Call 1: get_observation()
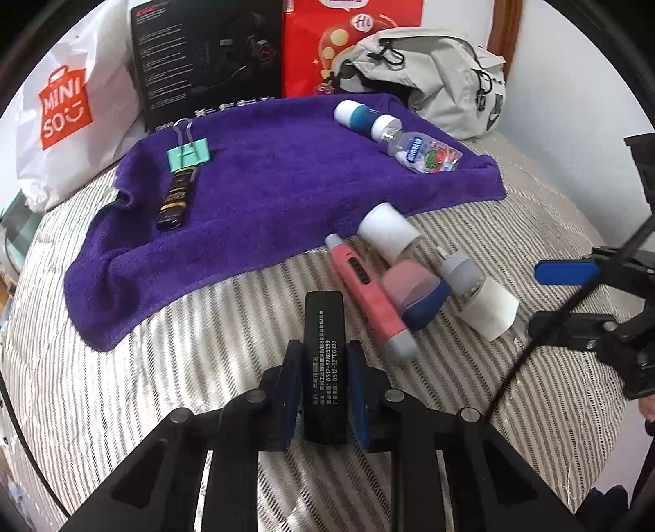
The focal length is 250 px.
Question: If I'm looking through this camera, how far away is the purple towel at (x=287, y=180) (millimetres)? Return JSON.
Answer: {"value_mm": 196}

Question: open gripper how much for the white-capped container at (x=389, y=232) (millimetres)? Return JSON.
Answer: {"value_mm": 35}

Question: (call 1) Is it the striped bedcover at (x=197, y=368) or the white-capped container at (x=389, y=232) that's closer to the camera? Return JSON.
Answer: {"value": "striped bedcover"}

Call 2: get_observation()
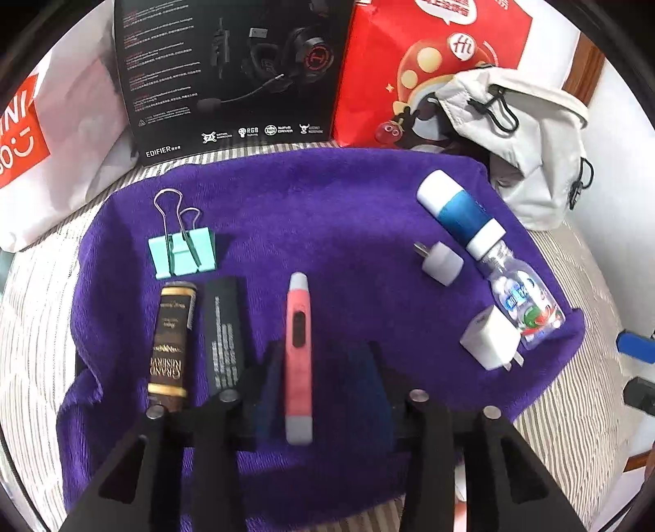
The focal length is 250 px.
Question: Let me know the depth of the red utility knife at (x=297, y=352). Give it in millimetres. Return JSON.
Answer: {"value_mm": 113}

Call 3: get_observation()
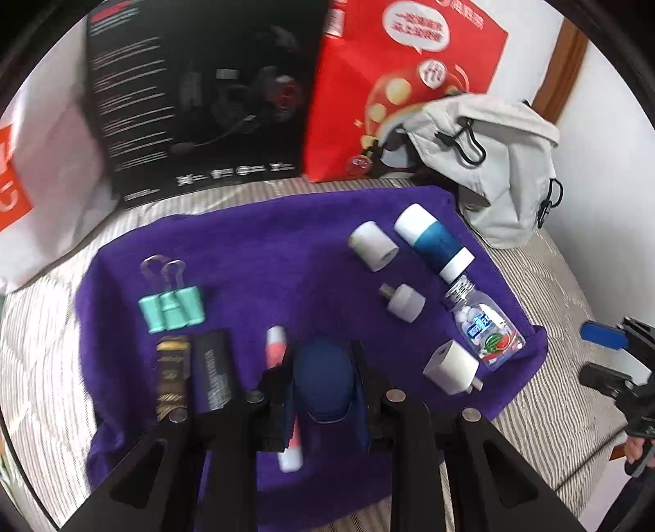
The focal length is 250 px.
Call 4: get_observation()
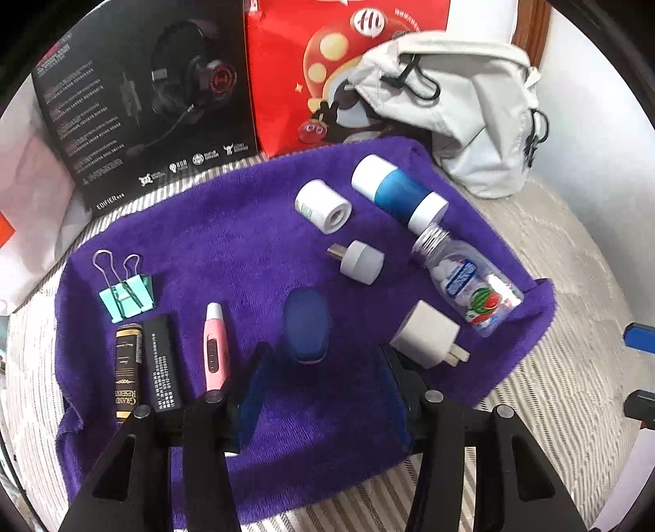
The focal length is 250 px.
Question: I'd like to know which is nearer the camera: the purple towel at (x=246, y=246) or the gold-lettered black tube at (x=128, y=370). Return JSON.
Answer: {"value": "gold-lettered black tube"}

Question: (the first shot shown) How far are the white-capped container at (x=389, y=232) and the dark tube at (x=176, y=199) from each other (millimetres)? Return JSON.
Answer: {"value_mm": 162}

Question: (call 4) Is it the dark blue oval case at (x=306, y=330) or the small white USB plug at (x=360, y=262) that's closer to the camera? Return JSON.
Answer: {"value": "dark blue oval case"}

